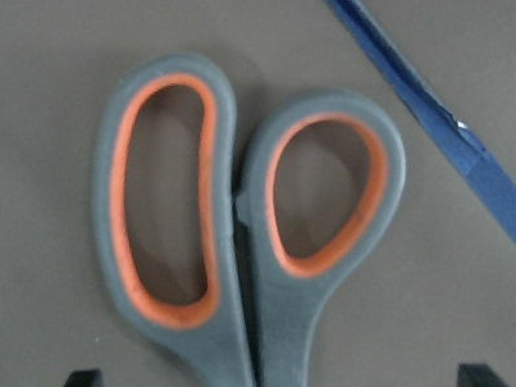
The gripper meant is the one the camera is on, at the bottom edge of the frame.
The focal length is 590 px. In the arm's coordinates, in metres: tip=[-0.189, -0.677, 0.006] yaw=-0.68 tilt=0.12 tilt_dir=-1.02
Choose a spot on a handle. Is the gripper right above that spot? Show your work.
Handle: pixel (205, 331)
Where the gripper would land: (276, 383)
Gap right in the image: about -0.018 m
Gap up in the image: about 0.018 m
Image right, in the arm's axes = (cos(yaw), sin(yaw)) = (cos(-0.68), sin(-0.68)) = (0.778, -0.629)
Image up, in the arm's axes = (-sin(yaw), cos(yaw)) = (0.629, 0.778)
Move = gap right * image right + gap up * image up = -0.018 * (0.778, -0.629) + 0.018 * (0.629, 0.778) = (-0.003, 0.025) m
Goal = tip + move = (-0.189, -0.677) + (-0.003, 0.025) = (-0.192, -0.652) m
Length of the move = sqrt((-0.003)^2 + 0.025^2) = 0.025 m
Lined up (within 0.02 m)? 0.025 >= 0.02, so no
